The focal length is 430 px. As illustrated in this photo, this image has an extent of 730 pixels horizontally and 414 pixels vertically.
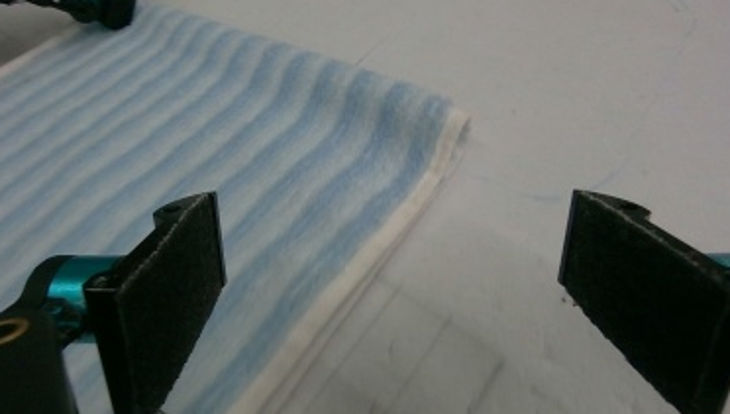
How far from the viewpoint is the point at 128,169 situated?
0.194 meters

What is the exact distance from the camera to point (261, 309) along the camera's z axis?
14.8cm

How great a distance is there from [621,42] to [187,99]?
225mm

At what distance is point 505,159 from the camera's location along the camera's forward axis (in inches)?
7.03

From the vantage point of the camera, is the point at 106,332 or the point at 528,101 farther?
the point at 528,101

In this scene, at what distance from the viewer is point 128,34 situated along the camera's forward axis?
0.884 feet

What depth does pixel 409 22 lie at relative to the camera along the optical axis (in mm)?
246

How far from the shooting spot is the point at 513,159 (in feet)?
0.585

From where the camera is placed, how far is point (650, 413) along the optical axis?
0.120 metres

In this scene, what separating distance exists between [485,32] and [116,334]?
23.0 cm

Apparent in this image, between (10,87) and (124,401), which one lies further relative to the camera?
(10,87)

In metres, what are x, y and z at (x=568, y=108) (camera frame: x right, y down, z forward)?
(0.090, -0.044, 0.193)

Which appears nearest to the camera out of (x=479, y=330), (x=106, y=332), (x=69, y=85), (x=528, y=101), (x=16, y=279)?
(x=106, y=332)

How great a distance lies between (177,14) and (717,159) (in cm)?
29.3

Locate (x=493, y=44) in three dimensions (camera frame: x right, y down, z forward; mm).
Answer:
(68, -86, 227)

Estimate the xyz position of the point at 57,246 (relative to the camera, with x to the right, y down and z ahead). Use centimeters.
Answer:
(-12.8, 1.6, 17.1)

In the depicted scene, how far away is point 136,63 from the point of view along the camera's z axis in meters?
0.248

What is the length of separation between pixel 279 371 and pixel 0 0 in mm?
262

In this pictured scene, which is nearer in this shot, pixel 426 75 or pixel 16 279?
pixel 16 279

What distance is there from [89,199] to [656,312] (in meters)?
0.207

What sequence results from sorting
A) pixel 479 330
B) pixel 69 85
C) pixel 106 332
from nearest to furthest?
pixel 106 332
pixel 479 330
pixel 69 85

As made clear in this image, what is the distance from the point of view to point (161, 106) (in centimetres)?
22.0

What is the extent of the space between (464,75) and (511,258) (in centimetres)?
10.3
